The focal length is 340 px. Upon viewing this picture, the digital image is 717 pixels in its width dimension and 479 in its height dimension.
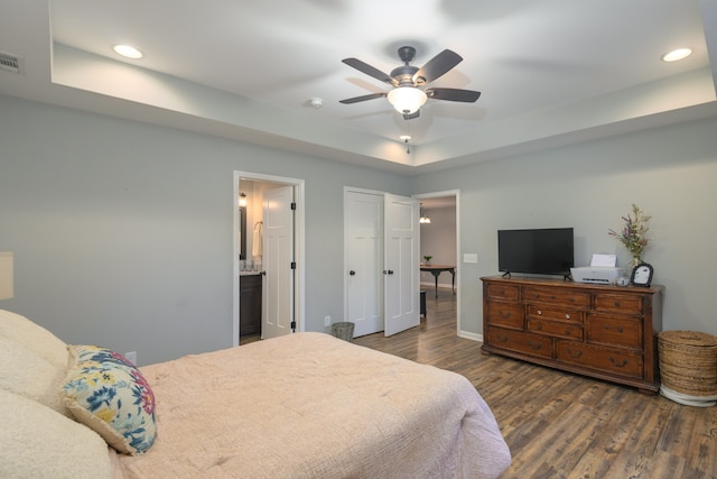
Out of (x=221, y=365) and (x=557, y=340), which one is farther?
(x=557, y=340)

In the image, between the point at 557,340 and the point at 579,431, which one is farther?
the point at 557,340

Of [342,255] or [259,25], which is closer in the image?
[259,25]

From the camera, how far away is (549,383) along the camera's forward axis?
3.30 meters

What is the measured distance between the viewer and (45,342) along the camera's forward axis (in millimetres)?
1418

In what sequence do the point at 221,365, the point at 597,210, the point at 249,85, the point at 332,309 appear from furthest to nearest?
the point at 332,309 → the point at 597,210 → the point at 249,85 → the point at 221,365

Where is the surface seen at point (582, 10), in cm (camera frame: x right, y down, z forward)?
(136, -139, 208)

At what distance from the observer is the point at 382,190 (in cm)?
520

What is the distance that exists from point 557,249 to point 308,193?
2.99 metres

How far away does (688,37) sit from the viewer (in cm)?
234

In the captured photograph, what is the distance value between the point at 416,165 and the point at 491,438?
12.5 ft

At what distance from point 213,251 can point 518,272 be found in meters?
3.52

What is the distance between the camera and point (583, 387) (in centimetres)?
319

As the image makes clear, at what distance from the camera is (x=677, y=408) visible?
9.11 feet

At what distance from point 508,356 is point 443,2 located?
11.7 ft

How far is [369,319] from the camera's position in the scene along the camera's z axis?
500cm

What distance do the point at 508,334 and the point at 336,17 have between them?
360cm

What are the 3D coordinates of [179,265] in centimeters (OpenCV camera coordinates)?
(-175, 25, 336)

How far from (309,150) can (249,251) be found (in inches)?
86.6

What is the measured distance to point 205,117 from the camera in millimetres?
3070

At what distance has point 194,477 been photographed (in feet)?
3.41

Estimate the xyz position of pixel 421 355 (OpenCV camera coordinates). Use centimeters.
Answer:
(76, 139, 414)

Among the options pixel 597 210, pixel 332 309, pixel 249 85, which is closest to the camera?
pixel 249 85
